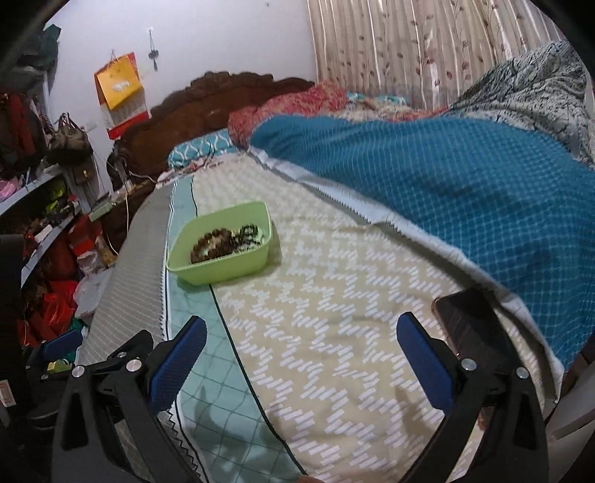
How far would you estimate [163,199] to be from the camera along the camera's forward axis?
741 mm

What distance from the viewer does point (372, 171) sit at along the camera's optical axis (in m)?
0.377

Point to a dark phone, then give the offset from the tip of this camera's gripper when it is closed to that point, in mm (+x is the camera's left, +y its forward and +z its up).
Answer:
[472,327], offset (-183, 54, -42)

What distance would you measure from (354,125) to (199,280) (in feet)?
1.579

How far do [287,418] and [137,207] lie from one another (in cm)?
141.3

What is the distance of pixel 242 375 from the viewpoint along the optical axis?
20.0 cm

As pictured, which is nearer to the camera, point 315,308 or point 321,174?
point 315,308

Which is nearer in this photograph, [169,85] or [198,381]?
[198,381]

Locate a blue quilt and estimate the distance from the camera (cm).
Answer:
(446, 178), 25.7 cm

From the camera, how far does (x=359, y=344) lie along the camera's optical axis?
0.209 m

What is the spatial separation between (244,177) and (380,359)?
716 mm

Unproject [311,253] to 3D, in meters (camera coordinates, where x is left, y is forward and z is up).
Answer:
(-0.017, 0.346, 0.000)

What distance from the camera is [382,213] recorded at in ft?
1.209

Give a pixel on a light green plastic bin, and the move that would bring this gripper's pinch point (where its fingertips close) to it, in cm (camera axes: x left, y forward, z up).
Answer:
(260, 256), offset (5.6, 18.3, 3.3)

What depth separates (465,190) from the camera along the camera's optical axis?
0.232 m

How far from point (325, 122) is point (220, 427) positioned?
0.839m

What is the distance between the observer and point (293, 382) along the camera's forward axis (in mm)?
189

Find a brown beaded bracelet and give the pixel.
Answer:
[208, 245]

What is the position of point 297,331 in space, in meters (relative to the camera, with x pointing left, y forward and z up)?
(0.003, 0.236, -0.083)

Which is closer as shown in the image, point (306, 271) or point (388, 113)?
point (306, 271)

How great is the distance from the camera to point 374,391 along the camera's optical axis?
0.546 ft
